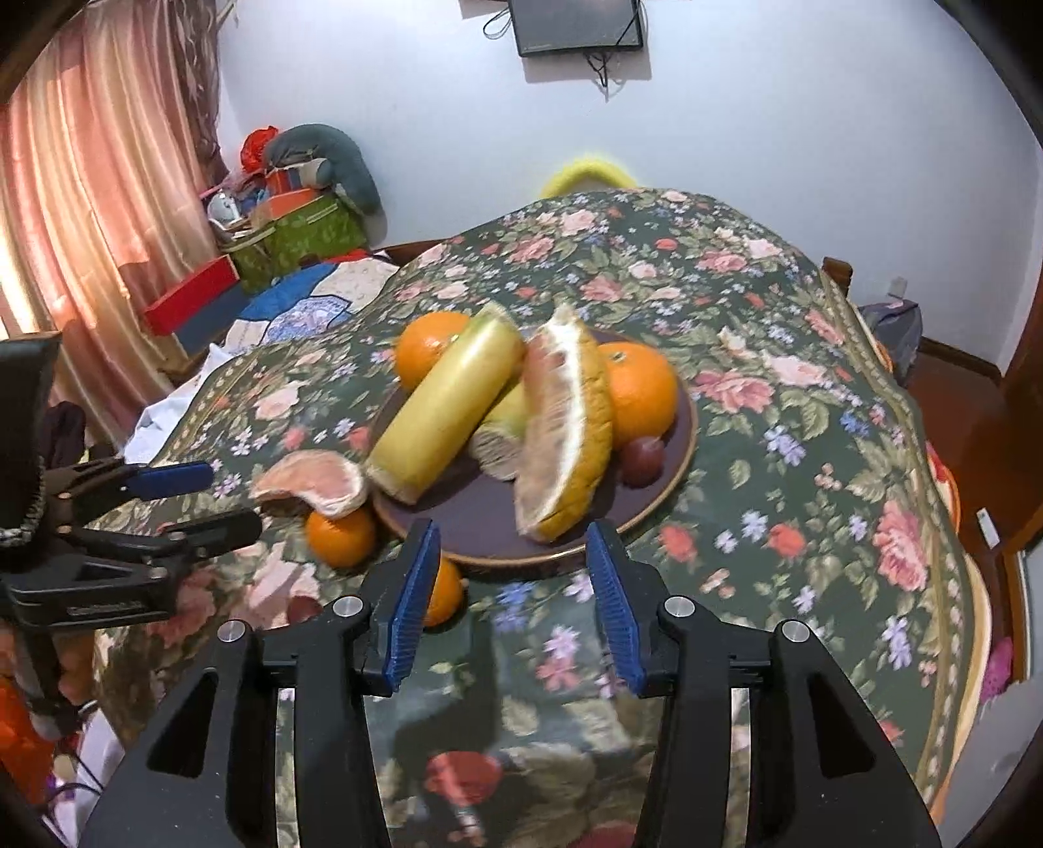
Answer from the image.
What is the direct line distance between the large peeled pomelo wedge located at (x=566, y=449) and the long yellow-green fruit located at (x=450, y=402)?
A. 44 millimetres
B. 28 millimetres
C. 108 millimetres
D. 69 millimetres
D
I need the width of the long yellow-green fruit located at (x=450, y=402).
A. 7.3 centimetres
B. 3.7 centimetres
B
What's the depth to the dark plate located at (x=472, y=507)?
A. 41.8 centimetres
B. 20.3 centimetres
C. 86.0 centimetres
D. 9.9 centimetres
B
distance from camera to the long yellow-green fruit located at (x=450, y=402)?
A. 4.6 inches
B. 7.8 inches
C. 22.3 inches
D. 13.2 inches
B
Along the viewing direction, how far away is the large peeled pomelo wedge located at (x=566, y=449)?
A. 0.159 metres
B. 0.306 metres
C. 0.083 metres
A
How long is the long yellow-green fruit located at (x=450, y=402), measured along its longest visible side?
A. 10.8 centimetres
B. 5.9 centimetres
A
